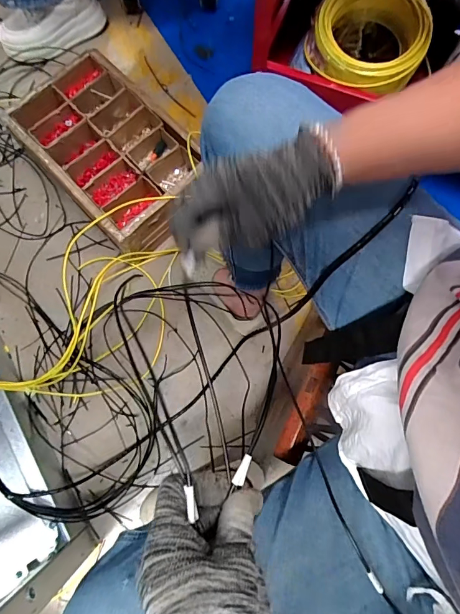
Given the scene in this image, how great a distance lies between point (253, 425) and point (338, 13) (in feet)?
2.587

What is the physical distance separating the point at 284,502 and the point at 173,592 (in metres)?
0.201

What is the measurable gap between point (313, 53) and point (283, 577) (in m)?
0.770

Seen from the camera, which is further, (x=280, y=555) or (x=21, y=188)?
(x=21, y=188)

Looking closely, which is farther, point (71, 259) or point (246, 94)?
point (71, 259)

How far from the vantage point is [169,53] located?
35.34 inches

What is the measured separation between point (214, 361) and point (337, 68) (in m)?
0.562

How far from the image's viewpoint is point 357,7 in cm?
70.3

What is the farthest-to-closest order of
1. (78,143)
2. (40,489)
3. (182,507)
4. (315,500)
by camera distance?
(78,143), (40,489), (315,500), (182,507)

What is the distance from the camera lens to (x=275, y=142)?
0.384 meters

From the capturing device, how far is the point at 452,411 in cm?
26.2

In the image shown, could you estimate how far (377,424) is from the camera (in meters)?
0.338

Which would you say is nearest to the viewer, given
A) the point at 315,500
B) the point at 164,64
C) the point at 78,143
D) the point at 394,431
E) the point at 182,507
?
the point at 182,507

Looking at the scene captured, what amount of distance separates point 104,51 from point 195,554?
109.3 centimetres

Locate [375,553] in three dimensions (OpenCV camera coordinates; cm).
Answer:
(12.6, 21.4, 35.3)

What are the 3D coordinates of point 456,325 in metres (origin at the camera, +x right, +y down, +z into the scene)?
(0.169, 0.014, 0.297)

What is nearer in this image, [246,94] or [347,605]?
[347,605]

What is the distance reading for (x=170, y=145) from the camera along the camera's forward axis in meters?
0.792

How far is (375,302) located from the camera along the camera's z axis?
1.359 feet

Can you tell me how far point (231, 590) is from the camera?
8.43 inches

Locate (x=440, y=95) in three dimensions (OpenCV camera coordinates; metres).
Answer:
(0.140, -0.141, 0.261)

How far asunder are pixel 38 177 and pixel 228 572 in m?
0.869

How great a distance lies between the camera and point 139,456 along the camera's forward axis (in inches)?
29.20
